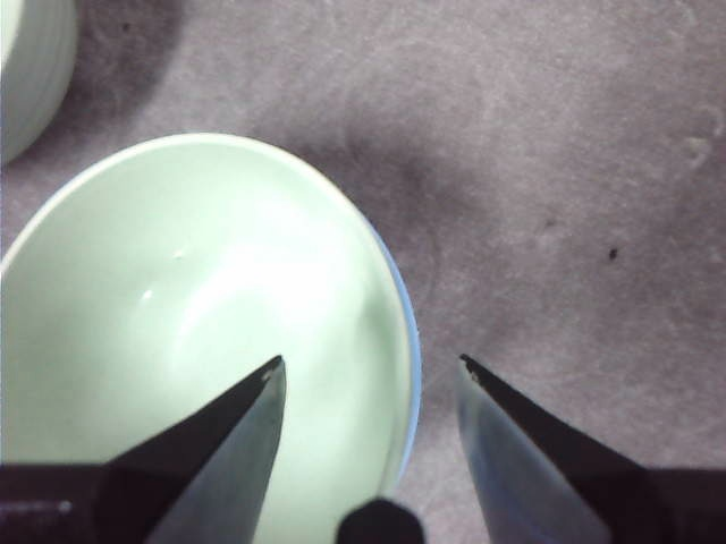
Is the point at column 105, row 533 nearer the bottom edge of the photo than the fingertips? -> Yes.
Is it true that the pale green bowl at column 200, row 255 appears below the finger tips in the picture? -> No.
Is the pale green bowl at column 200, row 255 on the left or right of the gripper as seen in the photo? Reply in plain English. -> Easy: left.
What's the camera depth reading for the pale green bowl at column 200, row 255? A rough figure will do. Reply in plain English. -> Approximately 19 cm.
